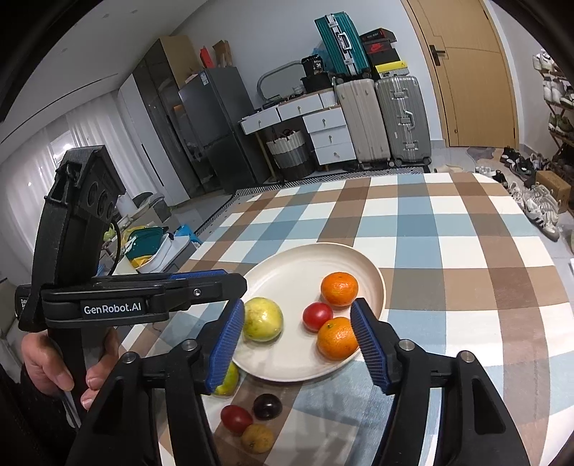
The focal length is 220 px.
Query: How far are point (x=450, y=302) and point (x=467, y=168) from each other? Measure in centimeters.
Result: 170.8
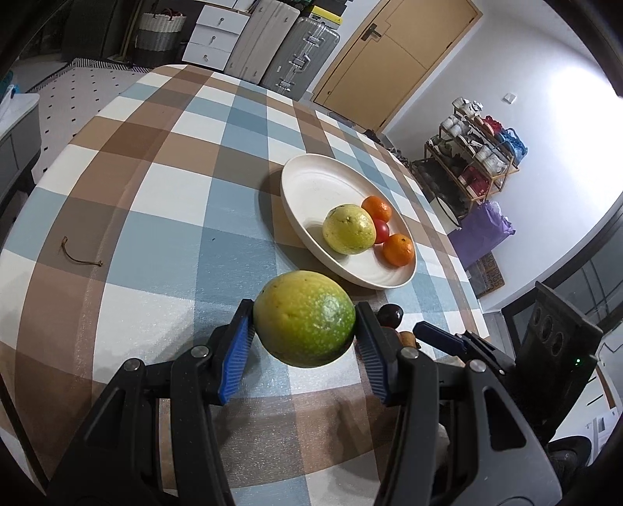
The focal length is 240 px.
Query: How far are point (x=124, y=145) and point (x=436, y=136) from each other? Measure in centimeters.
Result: 202.4
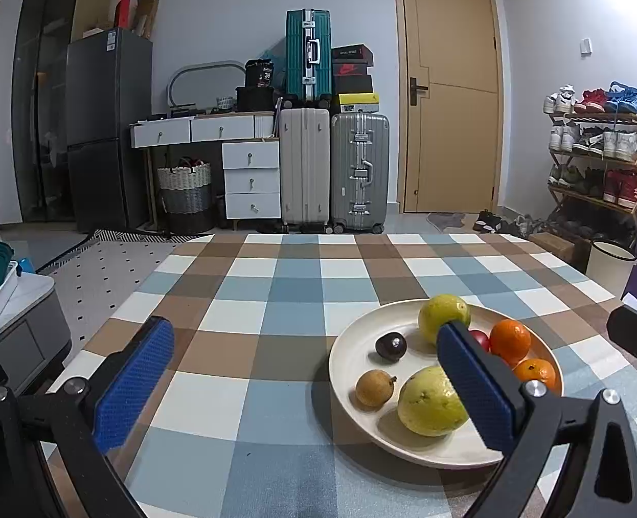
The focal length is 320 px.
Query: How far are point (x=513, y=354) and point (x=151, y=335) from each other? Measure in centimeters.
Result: 26.0
